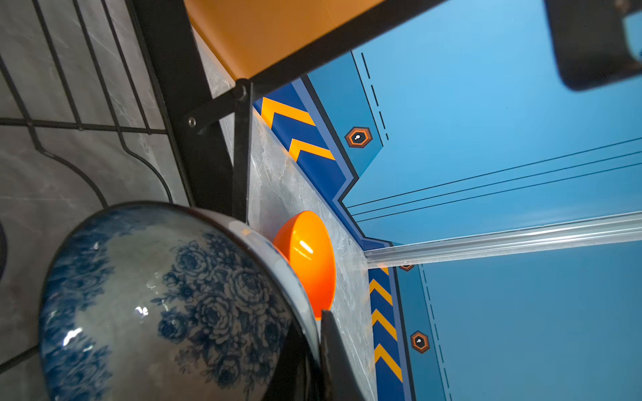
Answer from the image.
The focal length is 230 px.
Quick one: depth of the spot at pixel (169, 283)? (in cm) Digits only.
11.8
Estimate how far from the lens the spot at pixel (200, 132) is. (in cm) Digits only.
15.0
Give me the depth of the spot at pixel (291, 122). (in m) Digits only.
0.373
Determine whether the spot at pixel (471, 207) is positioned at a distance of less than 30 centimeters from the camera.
No.
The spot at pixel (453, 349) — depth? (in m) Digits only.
0.550
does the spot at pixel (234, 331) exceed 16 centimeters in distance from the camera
No.
